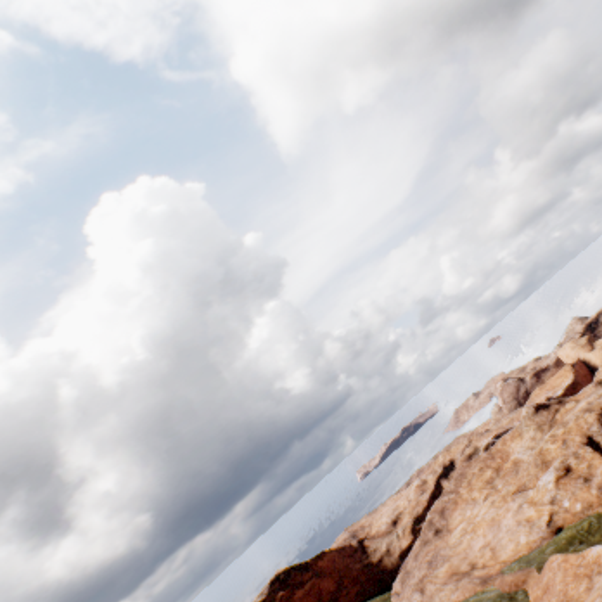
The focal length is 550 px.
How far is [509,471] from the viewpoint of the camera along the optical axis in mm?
55335

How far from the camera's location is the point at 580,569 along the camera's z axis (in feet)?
77.0

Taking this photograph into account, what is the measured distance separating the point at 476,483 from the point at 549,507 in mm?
21121

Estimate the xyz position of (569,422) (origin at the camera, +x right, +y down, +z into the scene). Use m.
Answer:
(23.77, 10.89, 45.29)

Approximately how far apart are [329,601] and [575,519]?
34.3 metres

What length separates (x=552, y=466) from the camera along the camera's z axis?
133 feet

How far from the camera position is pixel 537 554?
32.8m

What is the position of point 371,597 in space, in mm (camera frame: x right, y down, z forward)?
(7943, 32061, 58724)

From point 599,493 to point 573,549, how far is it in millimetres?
6203

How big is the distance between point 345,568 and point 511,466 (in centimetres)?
2339

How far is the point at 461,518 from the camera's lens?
5324 cm

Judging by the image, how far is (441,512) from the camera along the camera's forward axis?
57004 millimetres

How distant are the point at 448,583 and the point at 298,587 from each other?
1094 inches

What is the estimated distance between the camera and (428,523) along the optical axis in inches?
2242

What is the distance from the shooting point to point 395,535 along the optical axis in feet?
233

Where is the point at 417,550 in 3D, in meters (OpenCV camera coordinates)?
(11.64, 24.41, 52.29)

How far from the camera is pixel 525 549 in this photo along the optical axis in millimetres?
35396

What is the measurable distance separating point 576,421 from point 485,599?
20434mm
